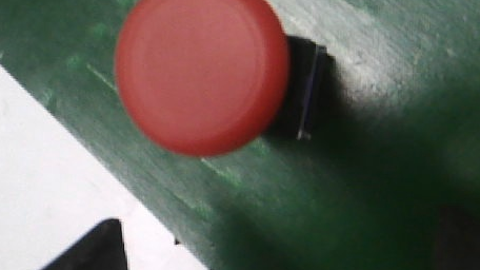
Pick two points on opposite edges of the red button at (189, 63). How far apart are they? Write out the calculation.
True span ≈ 3.3 cm
Endpoints: (116, 63), (287, 63)
Span in the image = 287 − 116 = 171 px
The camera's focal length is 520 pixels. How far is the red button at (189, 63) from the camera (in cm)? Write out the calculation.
Depth = focal length × true span / span in the image = 520 × 3.3 / 171 = 10.0 cm
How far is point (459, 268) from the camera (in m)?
0.101
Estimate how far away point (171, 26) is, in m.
0.096
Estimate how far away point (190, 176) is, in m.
0.186
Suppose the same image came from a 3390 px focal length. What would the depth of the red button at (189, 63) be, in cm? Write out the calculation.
Depth = focal length × true span / span in the image = 3390 × 3.3 / 171 = 65.4 cm
